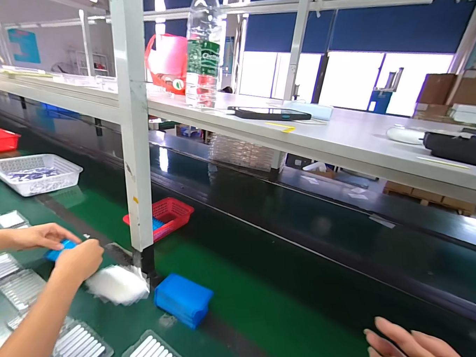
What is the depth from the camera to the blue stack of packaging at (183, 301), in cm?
54.7
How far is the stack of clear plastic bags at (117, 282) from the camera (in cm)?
59.6
